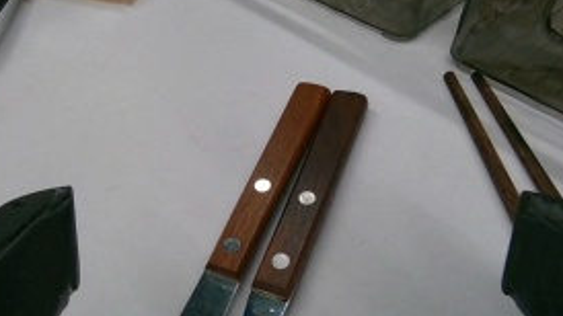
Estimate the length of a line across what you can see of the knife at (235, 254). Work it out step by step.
Real span ≈ 1.2 cm
Endpoints: (217, 245), (250, 262)
Span in pixels = sqrt((250 - 217)^2 + (262 - 245)^2) = 37 px
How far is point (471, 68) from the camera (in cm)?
20.4
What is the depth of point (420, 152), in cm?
18.0
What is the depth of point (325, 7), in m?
0.25
